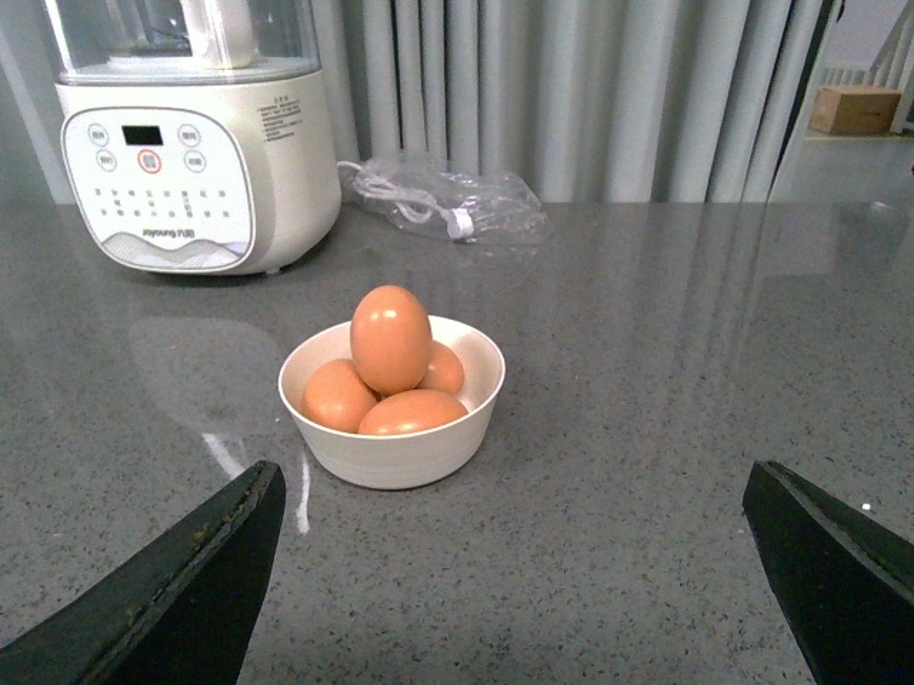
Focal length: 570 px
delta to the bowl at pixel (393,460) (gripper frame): 38 millimeters to the left; 106 millimeters down; 126 millimeters forward
